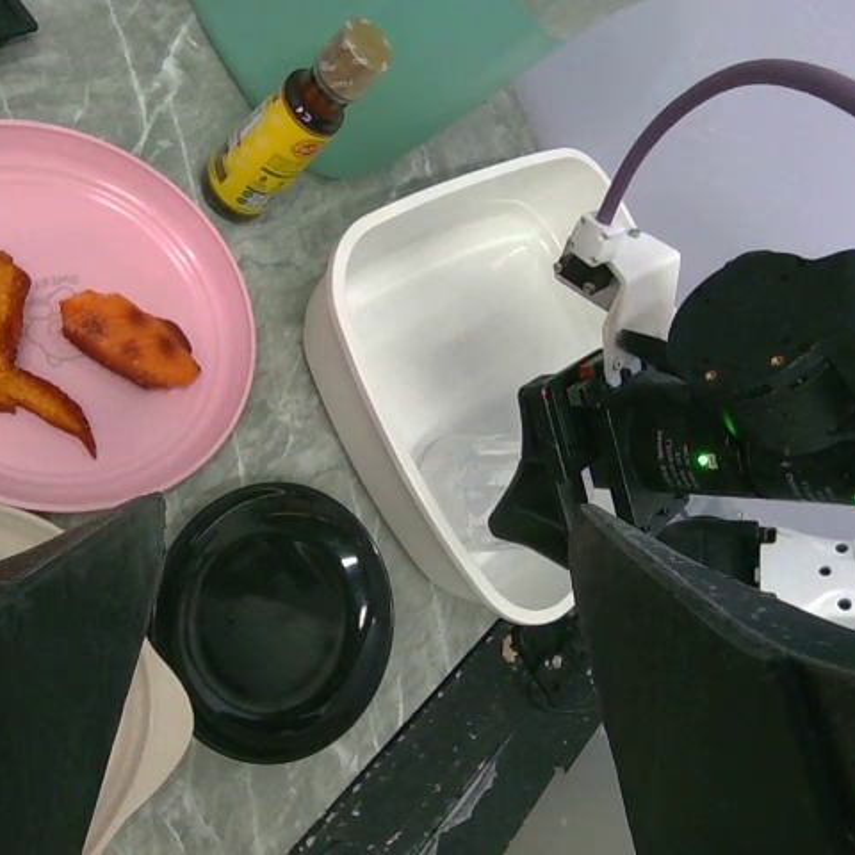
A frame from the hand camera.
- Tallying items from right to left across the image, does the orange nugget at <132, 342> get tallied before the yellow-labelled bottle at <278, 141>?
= no
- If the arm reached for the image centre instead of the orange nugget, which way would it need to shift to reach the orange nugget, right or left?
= left
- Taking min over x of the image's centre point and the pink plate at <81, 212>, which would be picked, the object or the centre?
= the object
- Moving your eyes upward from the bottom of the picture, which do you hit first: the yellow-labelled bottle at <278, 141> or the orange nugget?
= the orange nugget
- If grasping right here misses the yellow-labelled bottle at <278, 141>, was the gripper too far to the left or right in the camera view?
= right
